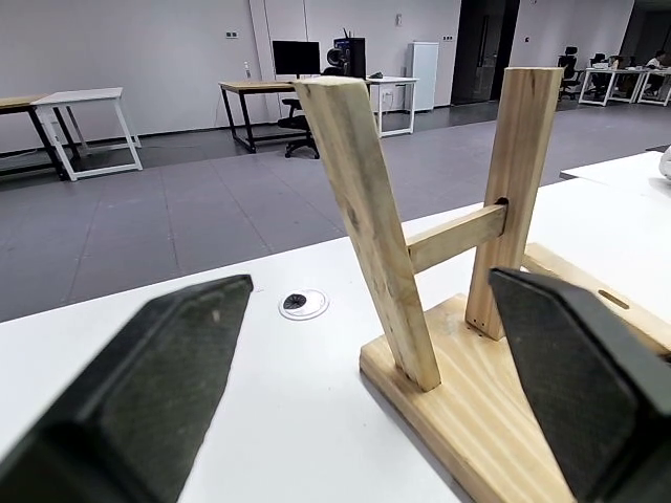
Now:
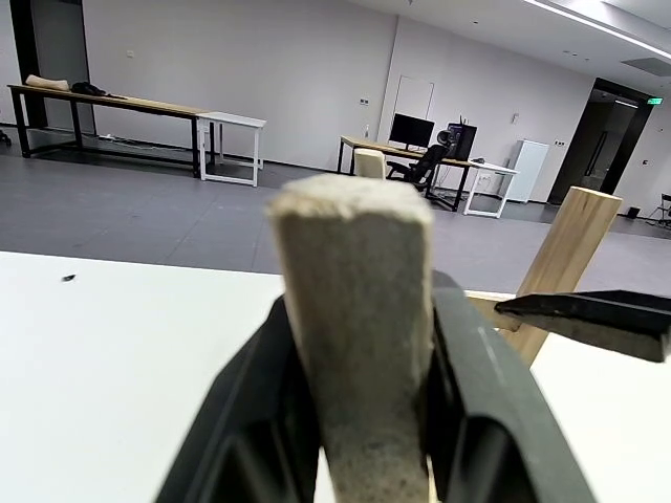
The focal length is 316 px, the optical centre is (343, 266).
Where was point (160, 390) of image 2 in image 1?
hidden
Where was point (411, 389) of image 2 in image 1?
moved
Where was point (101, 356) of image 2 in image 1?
hidden
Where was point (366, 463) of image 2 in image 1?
moved
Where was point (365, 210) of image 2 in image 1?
moved
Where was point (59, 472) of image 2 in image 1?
out of view
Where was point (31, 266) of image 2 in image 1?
out of view
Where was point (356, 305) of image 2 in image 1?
moved
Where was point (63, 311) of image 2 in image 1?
out of view
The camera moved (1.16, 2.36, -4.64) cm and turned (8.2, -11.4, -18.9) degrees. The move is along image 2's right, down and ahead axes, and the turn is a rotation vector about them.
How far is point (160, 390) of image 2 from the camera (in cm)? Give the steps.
Match in image 1: hidden, so can't triangulate
Estimated depth ≈ 28.9 cm
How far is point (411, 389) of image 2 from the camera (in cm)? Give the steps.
Match in image 1: it moved, so can't triangulate
Estimated depth ≈ 6.1 cm
